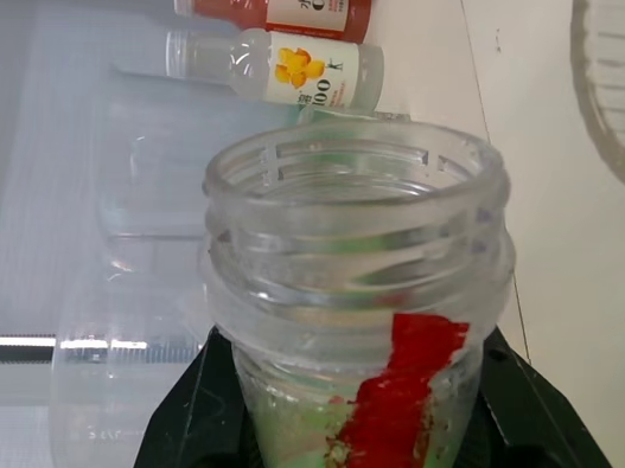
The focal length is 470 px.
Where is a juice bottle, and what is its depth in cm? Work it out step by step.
Pixel: (266, 65)
Endpoints: (168, 51), (382, 82)
Apparent size = √((382 - 168)² + (82 - 51)²) = 216 px
True size ≈ 18.9 cm
Depth = focal length × true size / apparent size = 470 × 18.9 / 216 = 41.1 cm
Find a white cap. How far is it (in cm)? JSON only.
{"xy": [186, 10], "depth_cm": 46.5}
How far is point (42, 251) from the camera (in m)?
0.713
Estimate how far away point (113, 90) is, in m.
0.433
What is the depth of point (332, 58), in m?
0.402
